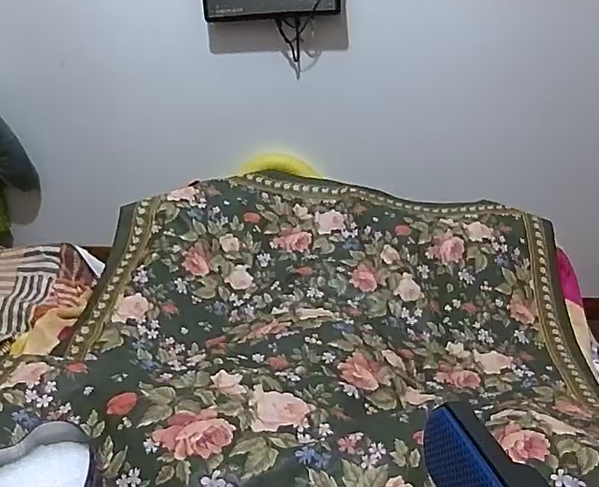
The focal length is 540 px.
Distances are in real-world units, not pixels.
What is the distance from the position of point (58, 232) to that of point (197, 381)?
1.576 m

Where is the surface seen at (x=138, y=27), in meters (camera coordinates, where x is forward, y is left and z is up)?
(1.522, 0.472, 0.671)

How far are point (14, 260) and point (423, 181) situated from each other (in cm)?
116.0

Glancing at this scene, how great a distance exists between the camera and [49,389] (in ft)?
1.480

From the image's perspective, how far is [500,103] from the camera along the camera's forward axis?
1486 millimetres

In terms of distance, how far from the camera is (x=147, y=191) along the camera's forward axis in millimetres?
1723

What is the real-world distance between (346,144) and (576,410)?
1.186 metres

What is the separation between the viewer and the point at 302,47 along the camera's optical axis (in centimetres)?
149.9

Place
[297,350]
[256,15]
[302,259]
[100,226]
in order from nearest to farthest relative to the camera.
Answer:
[297,350] < [302,259] < [256,15] < [100,226]

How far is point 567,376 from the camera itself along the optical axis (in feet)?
2.074

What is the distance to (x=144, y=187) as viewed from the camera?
1717 mm

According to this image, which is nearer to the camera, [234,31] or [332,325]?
[332,325]

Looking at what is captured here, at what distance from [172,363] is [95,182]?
137.1 cm

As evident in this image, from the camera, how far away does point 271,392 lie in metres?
0.451

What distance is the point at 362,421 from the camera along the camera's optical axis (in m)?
0.428

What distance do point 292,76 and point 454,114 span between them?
1.596 feet

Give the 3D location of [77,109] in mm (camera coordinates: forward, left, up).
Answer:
(1637, 716, 448)

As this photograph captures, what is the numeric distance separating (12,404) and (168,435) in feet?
0.539

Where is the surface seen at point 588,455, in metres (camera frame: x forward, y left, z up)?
(0.344, -0.225, -0.152)

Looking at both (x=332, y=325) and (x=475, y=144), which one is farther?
(x=475, y=144)

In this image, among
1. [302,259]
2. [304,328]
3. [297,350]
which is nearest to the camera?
[297,350]

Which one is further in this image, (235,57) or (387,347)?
(235,57)

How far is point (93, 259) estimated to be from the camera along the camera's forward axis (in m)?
1.123
